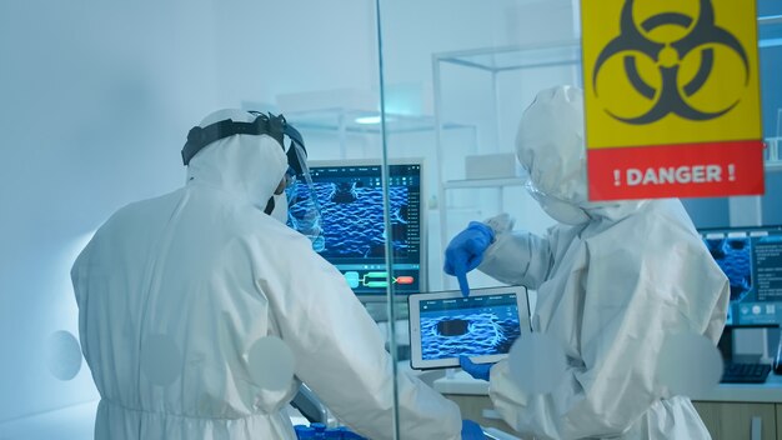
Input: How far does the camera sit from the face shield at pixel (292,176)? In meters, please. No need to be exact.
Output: about 3.6 m
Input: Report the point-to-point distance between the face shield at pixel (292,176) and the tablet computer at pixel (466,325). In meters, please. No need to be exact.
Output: about 0.8 m
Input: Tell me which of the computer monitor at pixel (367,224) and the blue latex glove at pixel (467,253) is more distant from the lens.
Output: the computer monitor
